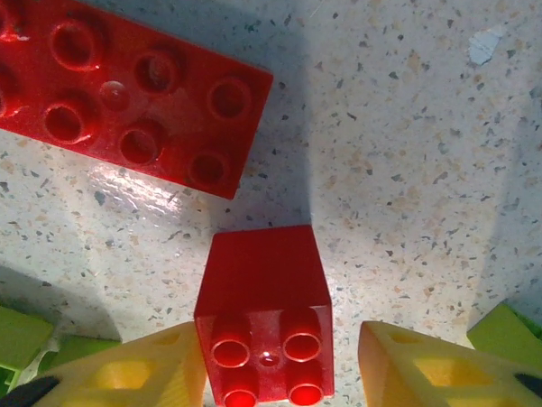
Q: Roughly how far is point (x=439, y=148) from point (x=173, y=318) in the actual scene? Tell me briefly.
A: The real-world distance between point (x=439, y=148) and point (x=173, y=318) is approximately 10.6 centimeters.
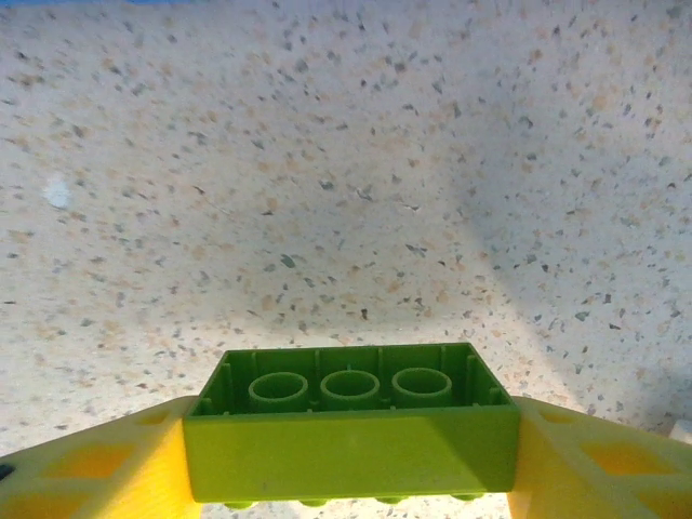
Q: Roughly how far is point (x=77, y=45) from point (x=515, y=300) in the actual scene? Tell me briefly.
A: The real-world distance between point (x=77, y=45) and point (x=515, y=300) is approximately 15.3 centimeters.
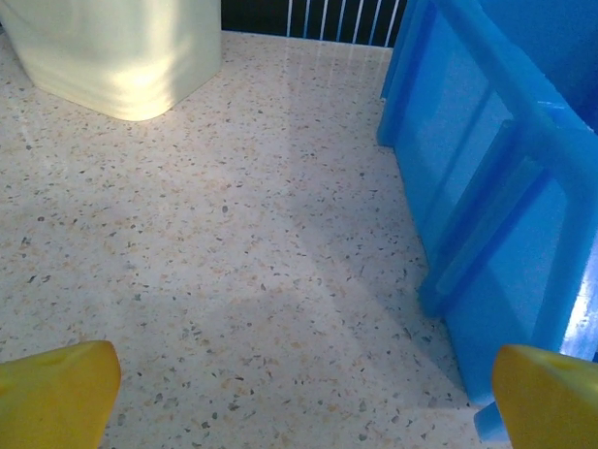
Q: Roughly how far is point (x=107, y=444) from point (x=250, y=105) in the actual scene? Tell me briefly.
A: The real-world distance between point (x=107, y=444) and point (x=250, y=105) is approximately 23.9 centimeters.
